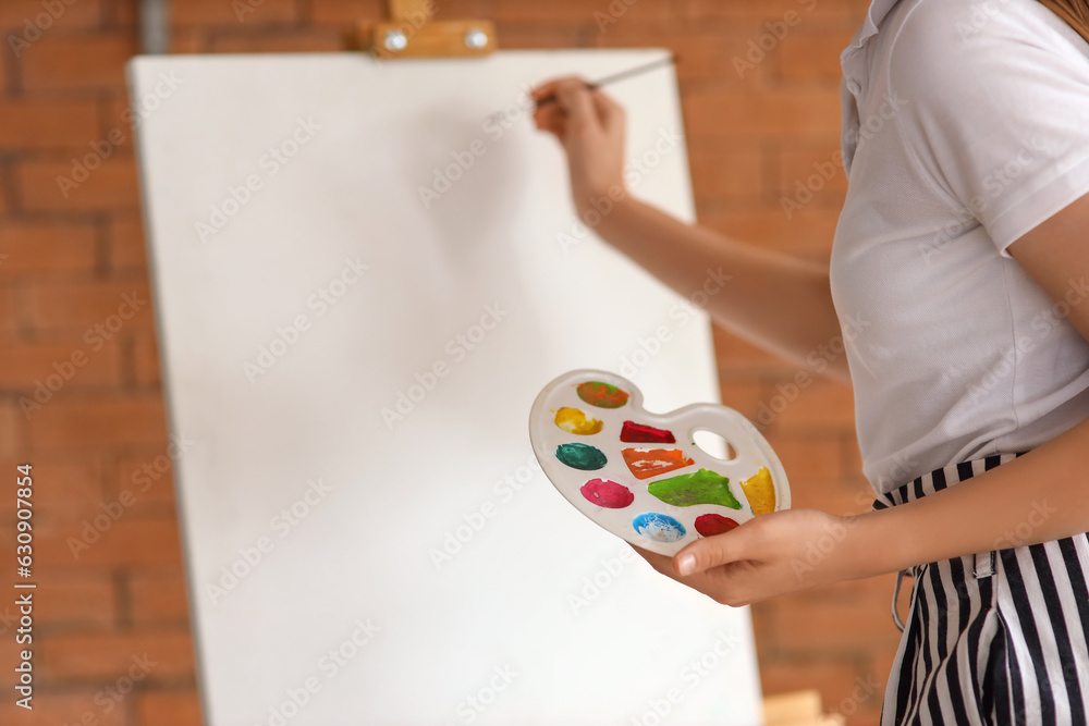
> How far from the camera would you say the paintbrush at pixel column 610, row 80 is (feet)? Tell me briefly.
About 4.7 ft.
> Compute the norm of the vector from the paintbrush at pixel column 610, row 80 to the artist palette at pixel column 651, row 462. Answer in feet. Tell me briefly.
About 1.6 ft apart.
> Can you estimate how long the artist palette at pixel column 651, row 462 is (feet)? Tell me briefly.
0.7 ft.
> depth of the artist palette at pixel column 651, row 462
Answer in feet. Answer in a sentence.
It's roughly 3.7 ft from the lens.
